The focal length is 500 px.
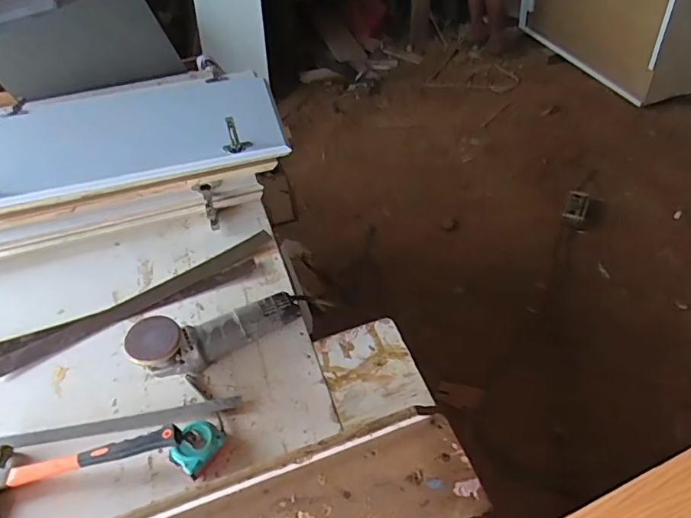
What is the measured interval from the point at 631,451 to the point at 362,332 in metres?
1.15

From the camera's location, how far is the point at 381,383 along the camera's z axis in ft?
2.62

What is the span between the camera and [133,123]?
1.23 metres

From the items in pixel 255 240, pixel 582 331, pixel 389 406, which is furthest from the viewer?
pixel 582 331

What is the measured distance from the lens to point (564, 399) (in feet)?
5.32

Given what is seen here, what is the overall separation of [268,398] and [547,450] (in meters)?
1.12

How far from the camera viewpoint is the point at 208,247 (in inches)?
42.21

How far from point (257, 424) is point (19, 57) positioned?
1.52 m

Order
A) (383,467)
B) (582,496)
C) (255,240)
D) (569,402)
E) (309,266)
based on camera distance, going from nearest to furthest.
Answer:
(383,467), (255,240), (582,496), (569,402), (309,266)

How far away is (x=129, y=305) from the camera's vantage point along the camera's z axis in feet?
3.17

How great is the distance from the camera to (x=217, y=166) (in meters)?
1.13

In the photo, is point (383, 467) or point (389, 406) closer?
point (383, 467)

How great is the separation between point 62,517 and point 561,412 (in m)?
1.43

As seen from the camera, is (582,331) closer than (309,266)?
Yes

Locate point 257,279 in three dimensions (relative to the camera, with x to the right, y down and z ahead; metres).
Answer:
(-0.171, 0.040, 0.990)

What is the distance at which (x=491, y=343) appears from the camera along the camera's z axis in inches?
69.84

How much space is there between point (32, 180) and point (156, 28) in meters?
0.81

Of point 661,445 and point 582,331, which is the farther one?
point 582,331

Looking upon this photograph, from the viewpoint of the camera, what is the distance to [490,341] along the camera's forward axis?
5.823 ft

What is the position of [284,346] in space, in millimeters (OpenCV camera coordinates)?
(-103, 151, 866)

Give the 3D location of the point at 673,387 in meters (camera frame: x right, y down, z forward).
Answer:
(1.108, 0.436, 1.590)

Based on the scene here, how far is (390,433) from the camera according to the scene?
0.71 meters

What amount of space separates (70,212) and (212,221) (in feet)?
0.97
